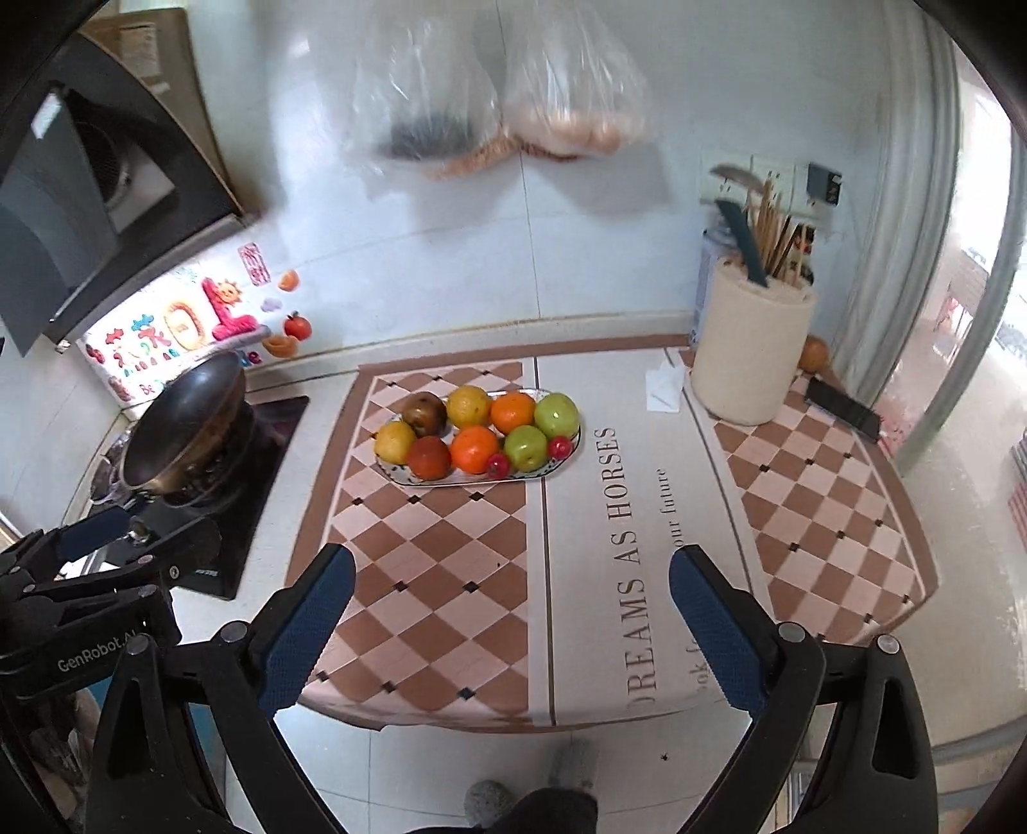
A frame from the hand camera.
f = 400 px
Query: Assuming x increases rightward, does the phone near (x=821, y=395) have a larger x-coordinate than the image's centre pixel?
Options: no | yes
Result: yes
Query: In a mirror-image copy of the picture, is the orange near (x=475, y=444) farther left than the phone near (x=821, y=395)?
Options: no | yes
Result: no
Query: Which of the orange near (x=475, y=444) or the cream utensil holder near (x=757, y=328) would be the wrong answer to 'which is bigger in real life?'
Options: the orange | the cream utensil holder
Result: the orange
Query: Bucketing x into two bins where bin 0 is the right half, which does the cream utensil holder near (x=757, y=328) fall in, column 0 or column 1?
Options: column 0 | column 1
Result: column 0
Query: The left gripper takes the cream utensil holder near (x=757, y=328) and the right gripper takes the orange near (x=475, y=444), both held across their width. Which gripper is closed further, left arm or right arm?
Options: right arm | left arm
Result: right arm
